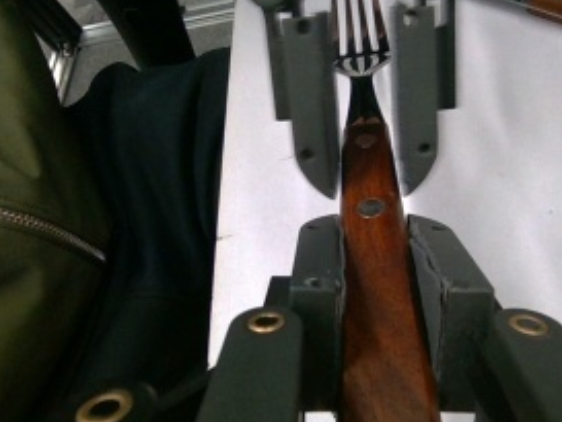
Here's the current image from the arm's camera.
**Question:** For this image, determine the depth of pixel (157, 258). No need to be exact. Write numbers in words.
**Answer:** twenty-seven centimetres

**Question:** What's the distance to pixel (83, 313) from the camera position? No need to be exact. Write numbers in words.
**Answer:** twenty-seven centimetres

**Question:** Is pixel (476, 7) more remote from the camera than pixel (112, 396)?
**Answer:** yes

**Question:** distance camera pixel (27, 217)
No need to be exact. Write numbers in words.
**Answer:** twenty-three centimetres

